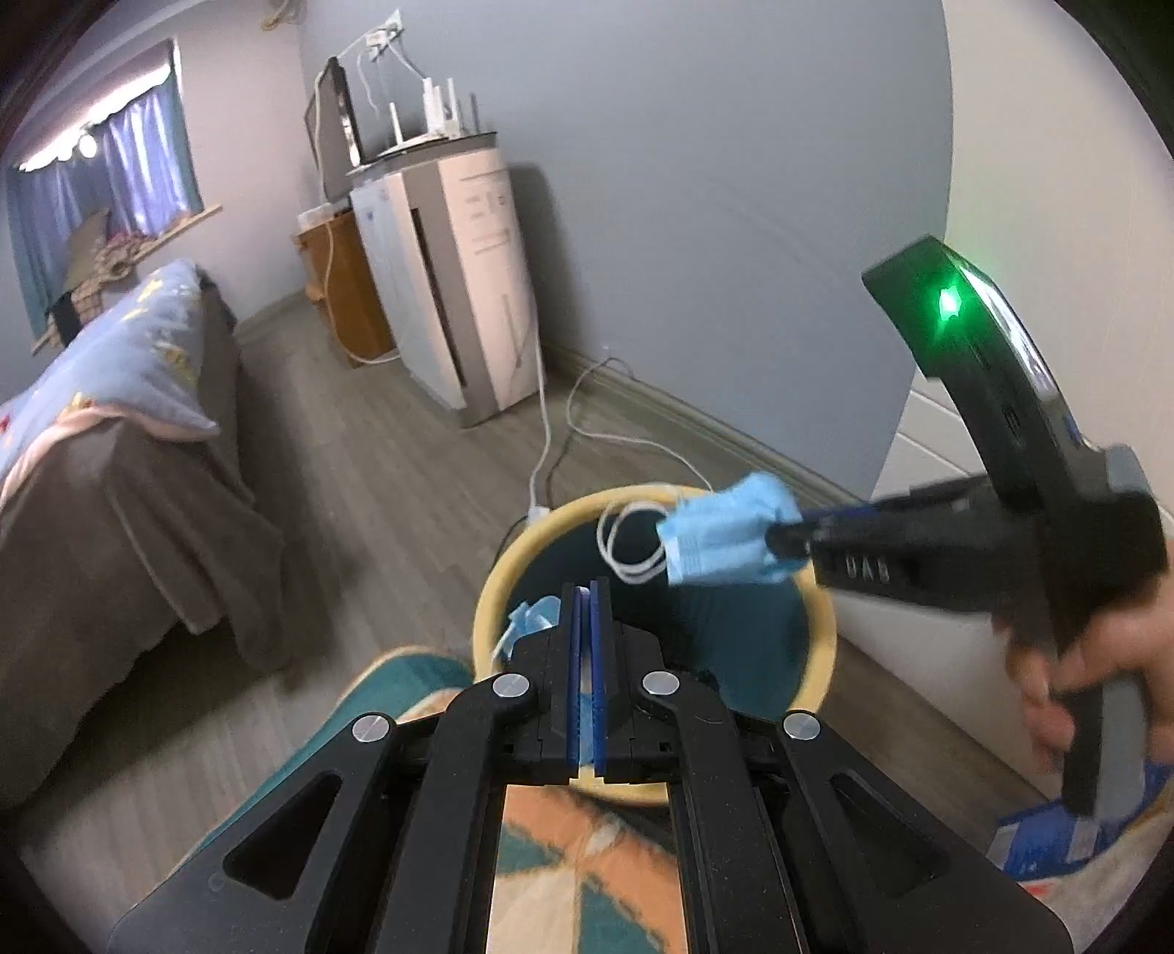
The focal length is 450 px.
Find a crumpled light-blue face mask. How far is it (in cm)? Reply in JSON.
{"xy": [723, 544], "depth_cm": 21.6}
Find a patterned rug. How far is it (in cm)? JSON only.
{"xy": [573, 845], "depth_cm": 21.2}
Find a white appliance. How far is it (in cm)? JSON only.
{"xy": [470, 279], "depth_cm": 78.1}
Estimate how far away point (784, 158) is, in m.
0.39
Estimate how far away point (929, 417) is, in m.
0.29
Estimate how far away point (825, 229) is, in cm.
41.2
